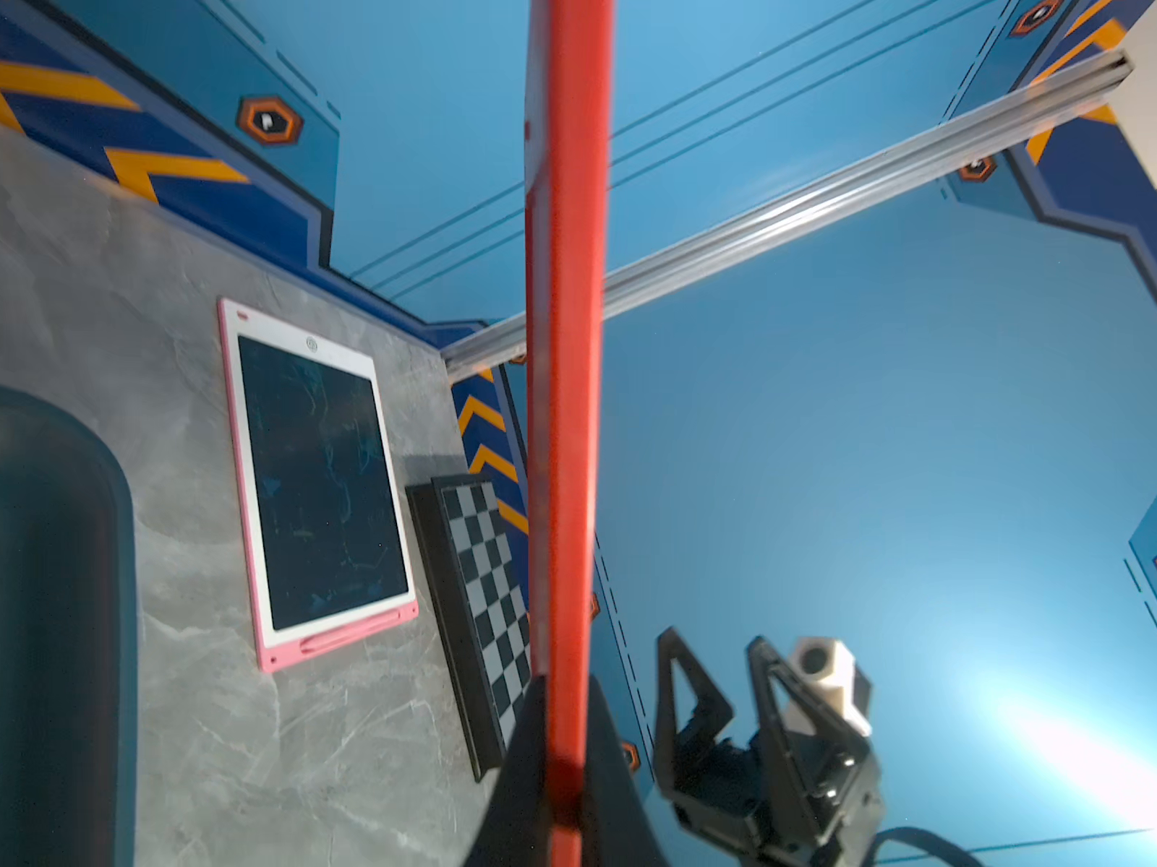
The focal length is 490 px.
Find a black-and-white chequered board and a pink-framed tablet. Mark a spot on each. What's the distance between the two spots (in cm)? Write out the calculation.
Black-and-white chequered board: at (473, 507), depth: about 63.8 cm
Pink-framed tablet: at (332, 588), depth: about 42.5 cm
Difference in the image plane: about 8.8 cm
Depth difference = 63.8 - 42.5 = 21.3 cm
Total distance = sqrt(difference in the image plane^2 + depth difference^2) = sqrt(8.8^2 + 21.3^2) = 23.0 cm
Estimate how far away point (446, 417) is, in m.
0.721
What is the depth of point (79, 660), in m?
0.231
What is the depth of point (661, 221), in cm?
65.2
